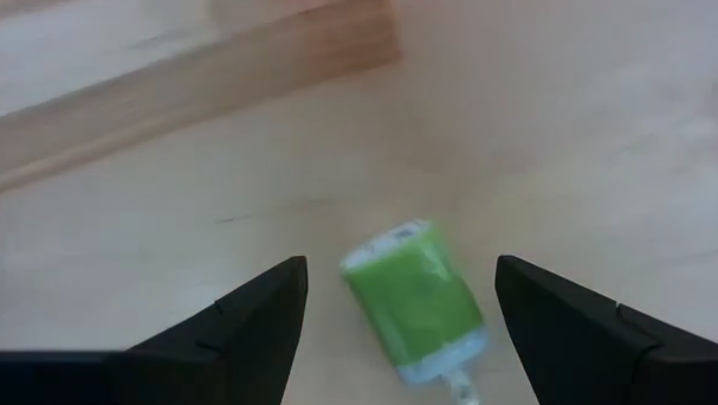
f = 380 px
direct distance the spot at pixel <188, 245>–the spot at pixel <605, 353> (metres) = 0.120
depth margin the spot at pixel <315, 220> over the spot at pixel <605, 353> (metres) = 0.062
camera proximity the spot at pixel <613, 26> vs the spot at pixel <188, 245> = spot at pixel <613, 26>
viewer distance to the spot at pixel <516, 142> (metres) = 0.116
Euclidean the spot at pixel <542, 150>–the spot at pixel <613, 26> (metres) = 0.041
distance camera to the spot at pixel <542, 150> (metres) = 0.116
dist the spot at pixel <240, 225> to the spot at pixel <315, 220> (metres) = 0.025
